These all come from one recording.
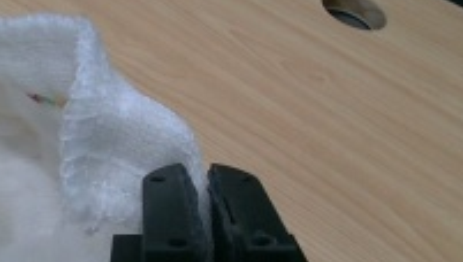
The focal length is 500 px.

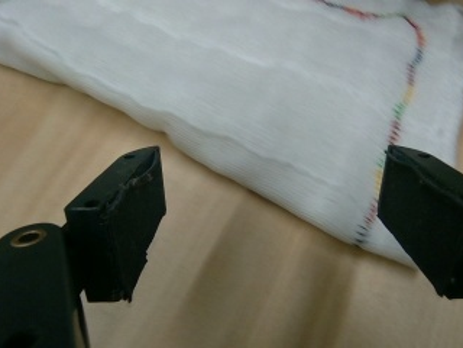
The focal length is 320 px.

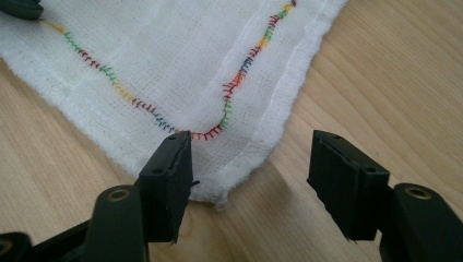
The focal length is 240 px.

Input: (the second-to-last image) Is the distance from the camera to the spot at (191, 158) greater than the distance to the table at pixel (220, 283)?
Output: Yes
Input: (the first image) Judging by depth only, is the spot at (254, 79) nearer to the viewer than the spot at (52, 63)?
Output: No
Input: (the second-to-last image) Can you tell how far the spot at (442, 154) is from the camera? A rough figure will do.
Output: 14 cm
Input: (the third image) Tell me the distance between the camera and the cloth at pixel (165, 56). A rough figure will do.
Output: 11 cm
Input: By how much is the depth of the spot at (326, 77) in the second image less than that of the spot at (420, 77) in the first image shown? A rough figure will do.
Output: 19 cm
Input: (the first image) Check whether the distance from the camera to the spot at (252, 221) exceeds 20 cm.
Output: No
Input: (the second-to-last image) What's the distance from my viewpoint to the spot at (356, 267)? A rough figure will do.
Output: 12 cm
